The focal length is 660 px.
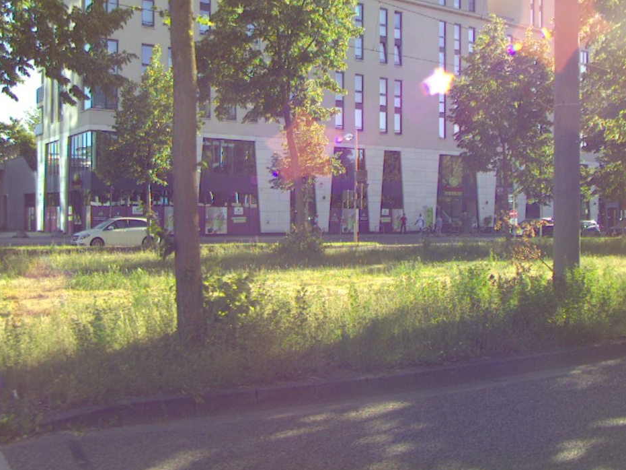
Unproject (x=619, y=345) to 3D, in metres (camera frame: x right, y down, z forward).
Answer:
(3.15, 1.09, 7.61)

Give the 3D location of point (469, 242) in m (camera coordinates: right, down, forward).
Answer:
(5.17, 0.21, 23.64)

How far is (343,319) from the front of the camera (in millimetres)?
6695

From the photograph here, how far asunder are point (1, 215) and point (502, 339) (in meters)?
62.6

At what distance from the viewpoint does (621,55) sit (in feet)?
43.6

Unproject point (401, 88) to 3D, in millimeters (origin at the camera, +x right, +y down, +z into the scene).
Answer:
(7464, -12273, 59070)

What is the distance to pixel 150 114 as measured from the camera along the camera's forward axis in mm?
30209

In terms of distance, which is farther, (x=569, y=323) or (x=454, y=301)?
(x=454, y=301)

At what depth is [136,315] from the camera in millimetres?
7036

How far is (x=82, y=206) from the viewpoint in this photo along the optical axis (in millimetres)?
42282

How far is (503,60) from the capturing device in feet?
86.4

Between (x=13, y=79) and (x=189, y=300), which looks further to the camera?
(x=13, y=79)

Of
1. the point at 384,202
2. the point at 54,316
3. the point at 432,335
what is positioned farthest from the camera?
the point at 384,202

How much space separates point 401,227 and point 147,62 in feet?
107

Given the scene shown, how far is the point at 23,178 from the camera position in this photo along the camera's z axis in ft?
176

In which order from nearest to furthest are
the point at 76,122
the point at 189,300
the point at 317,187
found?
1. the point at 189,300
2. the point at 76,122
3. the point at 317,187

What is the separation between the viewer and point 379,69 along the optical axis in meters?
57.4

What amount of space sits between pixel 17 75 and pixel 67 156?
2937 centimetres

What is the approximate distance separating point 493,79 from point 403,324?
21.1 metres

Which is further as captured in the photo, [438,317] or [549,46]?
[549,46]

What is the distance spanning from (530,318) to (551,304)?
1.82 ft

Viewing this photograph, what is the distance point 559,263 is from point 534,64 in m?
18.9

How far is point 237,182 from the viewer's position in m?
48.9
